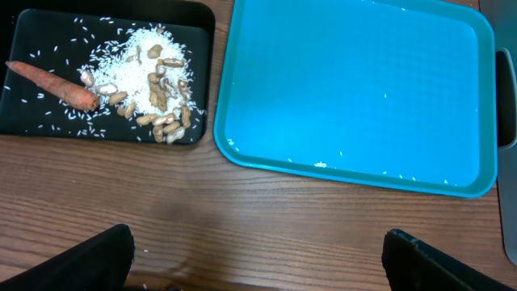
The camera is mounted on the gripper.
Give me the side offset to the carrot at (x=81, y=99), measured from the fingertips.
Left: 20.8 centimetres
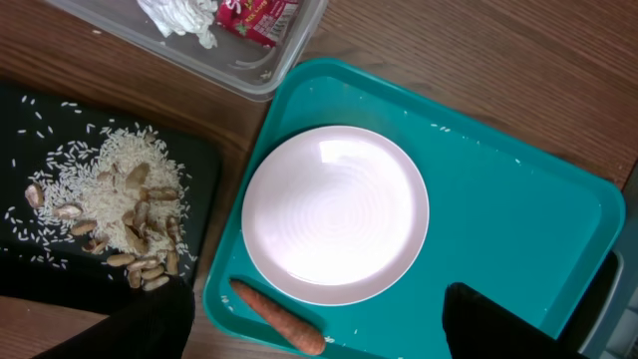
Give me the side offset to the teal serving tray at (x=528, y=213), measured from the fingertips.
Right: 23.7 centimetres
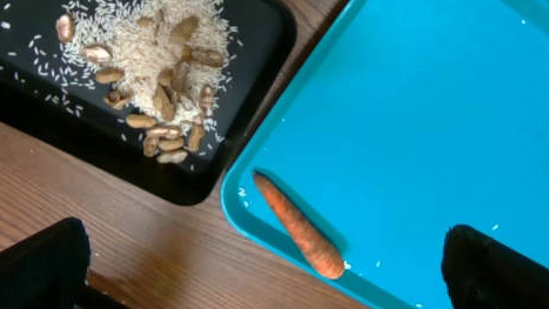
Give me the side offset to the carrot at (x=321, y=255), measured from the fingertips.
Right: 5.0 centimetres
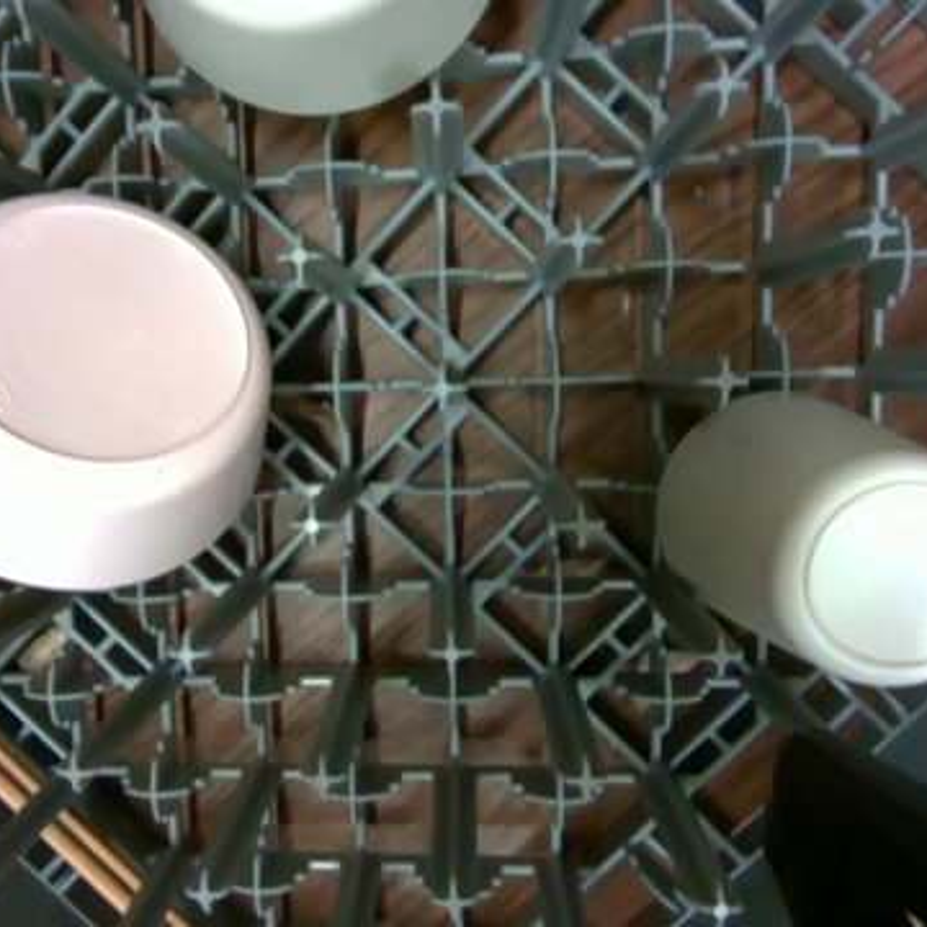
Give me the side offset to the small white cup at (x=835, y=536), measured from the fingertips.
Right: 10.9 centimetres
